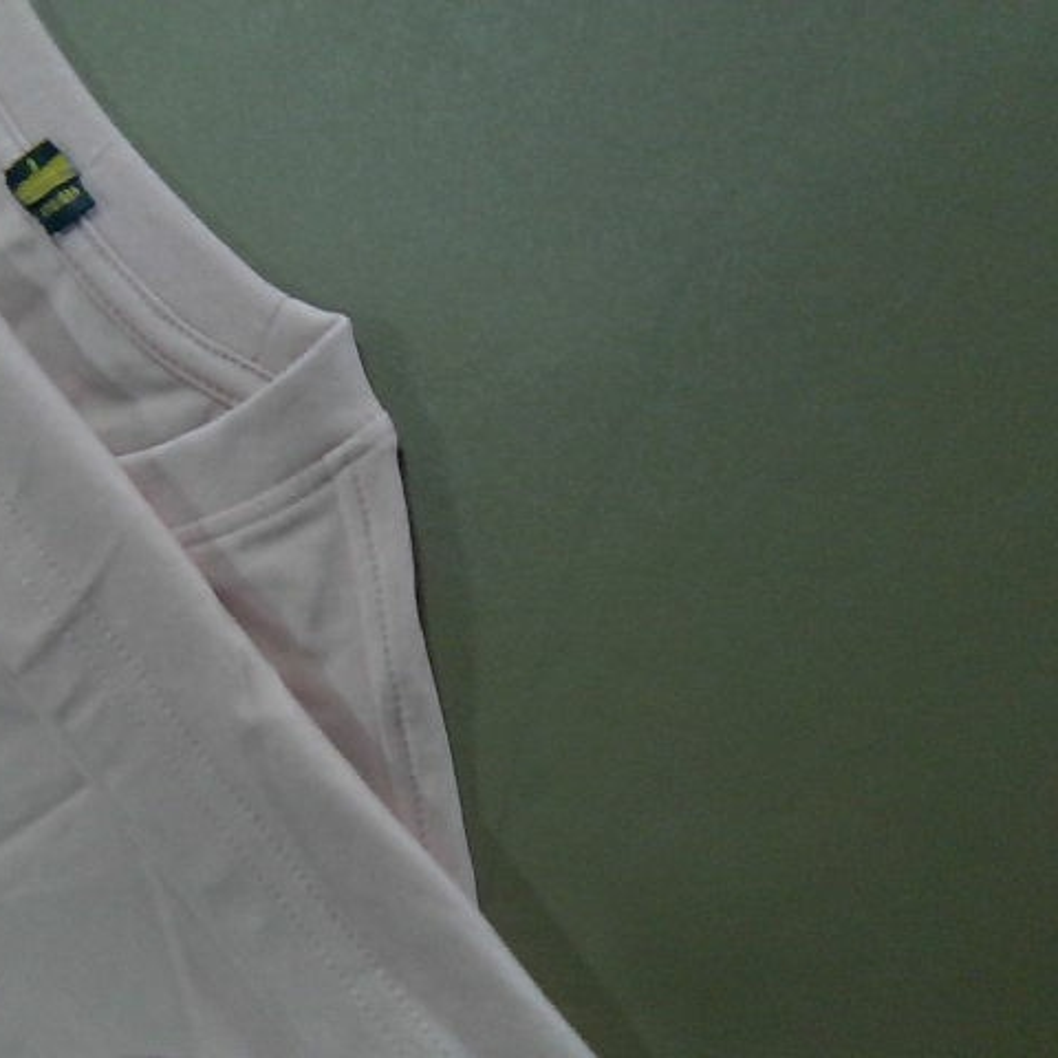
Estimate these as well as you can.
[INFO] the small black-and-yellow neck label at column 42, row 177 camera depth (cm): 19.7
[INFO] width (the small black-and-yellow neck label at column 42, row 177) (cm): 1.2
